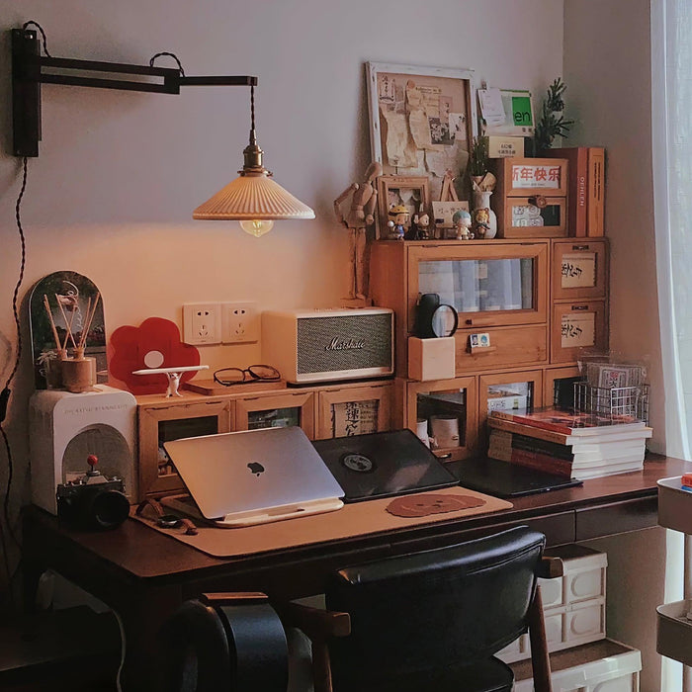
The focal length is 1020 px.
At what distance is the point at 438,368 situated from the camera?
2.68 metres

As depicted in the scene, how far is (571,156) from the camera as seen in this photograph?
2977 mm

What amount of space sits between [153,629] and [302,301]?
1093 millimetres

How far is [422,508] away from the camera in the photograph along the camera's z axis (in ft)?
7.56

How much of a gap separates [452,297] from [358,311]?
11.4 inches

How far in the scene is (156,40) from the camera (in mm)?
2473

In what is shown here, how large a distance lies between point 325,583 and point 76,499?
69cm

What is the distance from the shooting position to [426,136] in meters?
2.88

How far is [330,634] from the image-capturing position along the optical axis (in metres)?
1.72

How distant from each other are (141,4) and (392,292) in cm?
95

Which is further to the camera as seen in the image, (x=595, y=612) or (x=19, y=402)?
(x=595, y=612)

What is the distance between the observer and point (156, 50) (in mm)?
2477

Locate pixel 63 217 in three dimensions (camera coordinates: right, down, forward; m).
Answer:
(-0.66, -0.30, 2.39)

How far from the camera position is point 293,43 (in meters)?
2.67

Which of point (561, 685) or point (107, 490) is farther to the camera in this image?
point (561, 685)

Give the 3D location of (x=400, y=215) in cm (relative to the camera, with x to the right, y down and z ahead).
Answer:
(15, -35, 271)

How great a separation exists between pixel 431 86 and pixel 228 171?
679 mm

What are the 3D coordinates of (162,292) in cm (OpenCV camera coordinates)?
(-46, -13, 255)

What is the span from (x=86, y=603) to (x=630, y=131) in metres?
1.95

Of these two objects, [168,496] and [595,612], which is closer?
[168,496]

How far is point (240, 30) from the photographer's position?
8.48 feet
